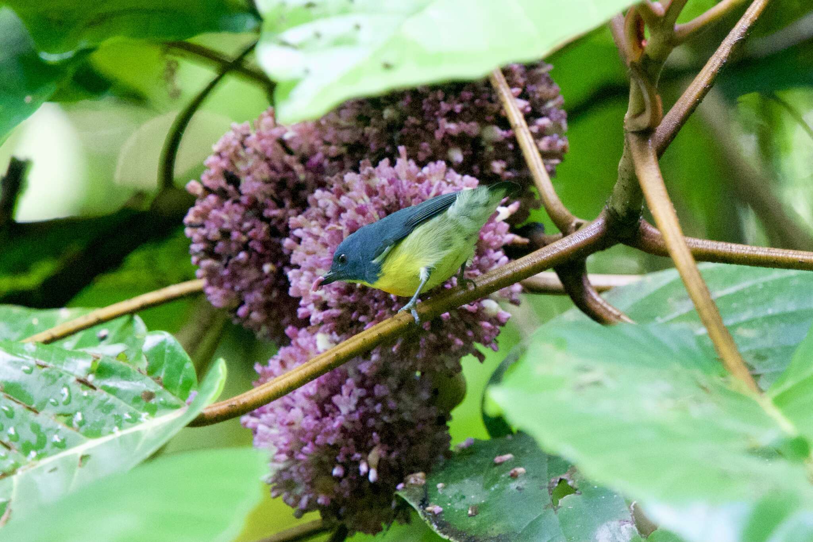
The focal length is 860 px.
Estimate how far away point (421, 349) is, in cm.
35.3
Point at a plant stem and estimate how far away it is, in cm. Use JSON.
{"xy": [405, 323], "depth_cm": 31.2}
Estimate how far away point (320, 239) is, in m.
0.367
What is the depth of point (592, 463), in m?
0.204
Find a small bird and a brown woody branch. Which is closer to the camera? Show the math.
Small bird: pixel (417, 243), depth: about 34.4 cm
Brown woody branch: pixel (685, 255), depth: about 27.3 cm
Depths: 27.3 < 34.4
Closer: brown woody branch
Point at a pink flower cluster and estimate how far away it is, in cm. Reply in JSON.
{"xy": [296, 243], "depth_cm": 38.0}
